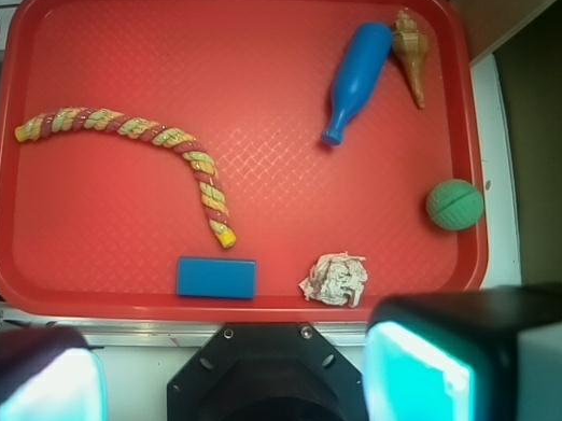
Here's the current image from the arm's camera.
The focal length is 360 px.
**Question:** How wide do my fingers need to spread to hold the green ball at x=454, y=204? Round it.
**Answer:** Roughly 4 centimetres.

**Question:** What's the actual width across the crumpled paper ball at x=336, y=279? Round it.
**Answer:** Roughly 4 centimetres.

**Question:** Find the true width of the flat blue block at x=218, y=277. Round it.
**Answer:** Roughly 3 centimetres.

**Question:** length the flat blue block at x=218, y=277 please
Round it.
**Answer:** Roughly 6 centimetres.

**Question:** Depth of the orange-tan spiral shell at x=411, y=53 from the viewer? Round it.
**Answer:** Roughly 30 centimetres.

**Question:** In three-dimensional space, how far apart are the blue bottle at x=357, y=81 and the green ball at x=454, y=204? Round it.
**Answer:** Roughly 12 centimetres.

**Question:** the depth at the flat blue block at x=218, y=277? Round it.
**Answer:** Roughly 28 centimetres.

